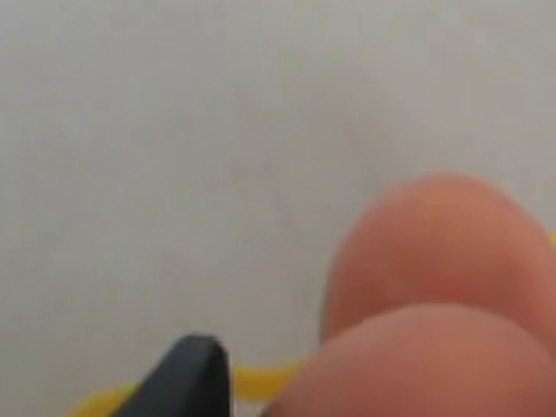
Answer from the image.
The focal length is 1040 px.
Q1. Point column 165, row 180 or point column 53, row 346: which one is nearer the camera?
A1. point column 53, row 346

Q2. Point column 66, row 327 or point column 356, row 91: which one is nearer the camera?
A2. point column 66, row 327

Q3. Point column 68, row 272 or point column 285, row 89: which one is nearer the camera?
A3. point column 68, row 272

